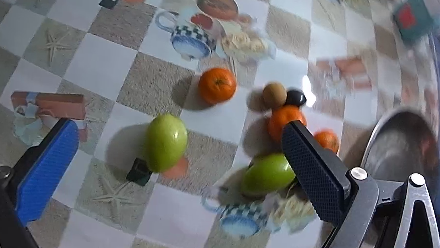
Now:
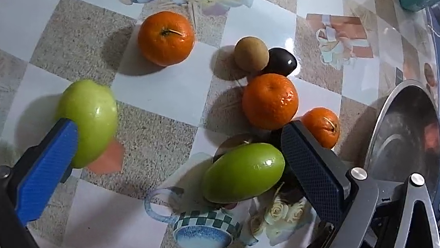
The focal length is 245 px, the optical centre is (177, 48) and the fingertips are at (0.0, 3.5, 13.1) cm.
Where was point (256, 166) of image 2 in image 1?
[277, 169]
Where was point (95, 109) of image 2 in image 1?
[175, 134]
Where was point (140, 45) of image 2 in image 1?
[200, 90]
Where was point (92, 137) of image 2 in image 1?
[173, 152]
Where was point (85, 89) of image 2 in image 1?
[167, 120]
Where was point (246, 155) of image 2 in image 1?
[271, 162]
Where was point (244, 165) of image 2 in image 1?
[270, 168]
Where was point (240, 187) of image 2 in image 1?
[267, 183]
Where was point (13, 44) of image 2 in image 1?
[100, 87]
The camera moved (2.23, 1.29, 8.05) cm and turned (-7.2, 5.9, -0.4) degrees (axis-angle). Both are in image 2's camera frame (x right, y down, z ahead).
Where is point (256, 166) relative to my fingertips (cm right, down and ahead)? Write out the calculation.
Match in image 1: (277, 169)
Lens distortion: too large to triangulate
Estimated depth ≈ 13.1 cm
Right of the camera ≈ 4.8 cm
Down from the camera ≈ 7.1 cm
Offset = (right, down, depth) - fingertips = (4.8, 7.1, 13.1) - (0.0, 3.5, 13.1) = (4.8, 3.6, 0.0) cm
Between the fingers? no
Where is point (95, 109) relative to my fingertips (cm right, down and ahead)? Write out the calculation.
Match in image 1: (175, 134)
Lens distortion: too large to triangulate
Estimated depth ≈ 12.7 cm
Right of the camera ≈ -4.5 cm
Down from the camera ≈ 3.4 cm
Offset = (right, down, depth) - fingertips = (-4.5, 3.4, 12.7) - (0.0, 3.5, 13.1) = (-4.5, -0.1, -0.4) cm
Between the fingers? maybe
